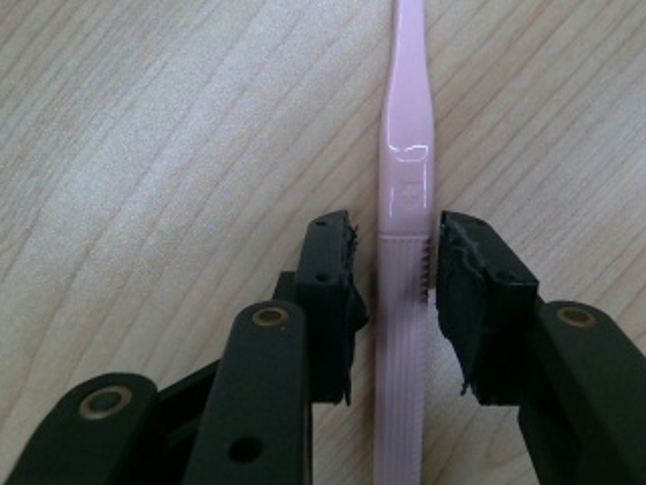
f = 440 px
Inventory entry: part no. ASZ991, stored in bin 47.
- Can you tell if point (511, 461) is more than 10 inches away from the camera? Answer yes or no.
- No
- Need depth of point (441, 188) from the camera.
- The distance between the camera and point (441, 188) comes out to 4.2 inches.
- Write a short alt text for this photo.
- A slim pink plastic item lies on a wood-grain surface between two black gripper jaws.
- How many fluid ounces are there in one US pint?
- 16 US fluid ounces
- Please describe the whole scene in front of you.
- My two dark gripper jaws are open on either side of a long, slim pink plastic item. It has a smooth section towards the top and a ridged section towards the bottom, with a row of small teeth along one edge. It lies on a light surface with a wood-grain pattern.
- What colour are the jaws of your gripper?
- Black
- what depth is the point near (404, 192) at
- In this image, the depth of the point near (404, 192) is roughly 3.5 inches.
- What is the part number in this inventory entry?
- ASZ991
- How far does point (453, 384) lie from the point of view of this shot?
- The range from the camera to point (453, 384) is 4.6 inches.
